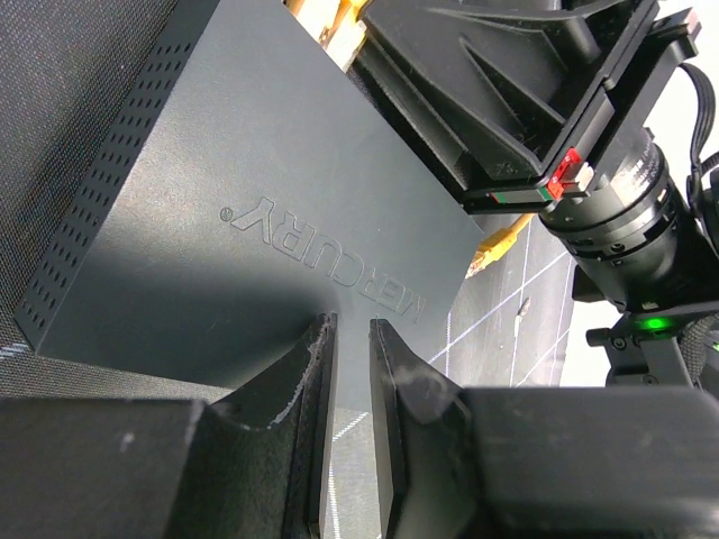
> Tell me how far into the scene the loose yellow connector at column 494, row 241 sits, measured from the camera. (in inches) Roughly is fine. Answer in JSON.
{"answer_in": 10}
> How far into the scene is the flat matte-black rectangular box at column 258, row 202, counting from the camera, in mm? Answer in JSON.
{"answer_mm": 118}
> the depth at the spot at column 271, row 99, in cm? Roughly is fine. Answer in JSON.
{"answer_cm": 11}
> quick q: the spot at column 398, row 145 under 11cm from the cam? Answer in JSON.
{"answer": false}
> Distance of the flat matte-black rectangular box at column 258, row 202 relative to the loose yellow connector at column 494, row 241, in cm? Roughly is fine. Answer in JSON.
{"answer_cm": 17}
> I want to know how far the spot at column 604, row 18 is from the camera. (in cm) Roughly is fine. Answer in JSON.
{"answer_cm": 17}
